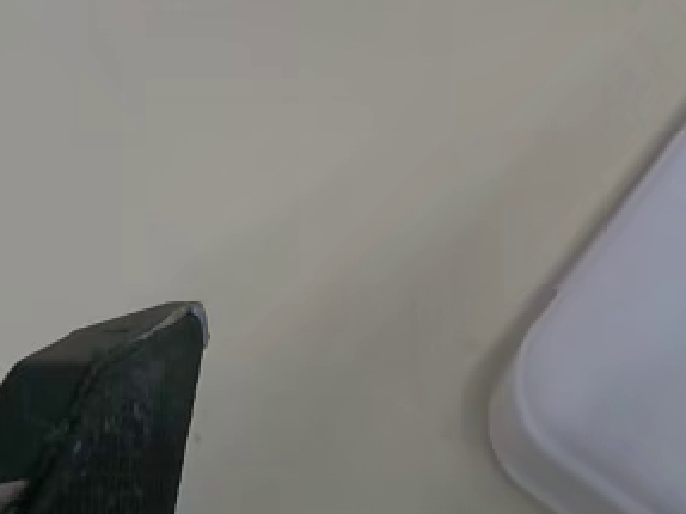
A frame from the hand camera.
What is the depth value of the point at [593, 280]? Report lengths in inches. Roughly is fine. Approximately 8 inches.
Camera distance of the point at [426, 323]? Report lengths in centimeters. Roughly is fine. Approximately 20 centimeters.
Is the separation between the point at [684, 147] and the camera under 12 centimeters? No.
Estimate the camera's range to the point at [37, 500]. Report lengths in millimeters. Approximately 67 millimeters.
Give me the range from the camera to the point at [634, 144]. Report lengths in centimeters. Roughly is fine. Approximately 22 centimeters.
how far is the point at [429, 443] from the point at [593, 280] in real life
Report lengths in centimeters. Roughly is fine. Approximately 5 centimeters.
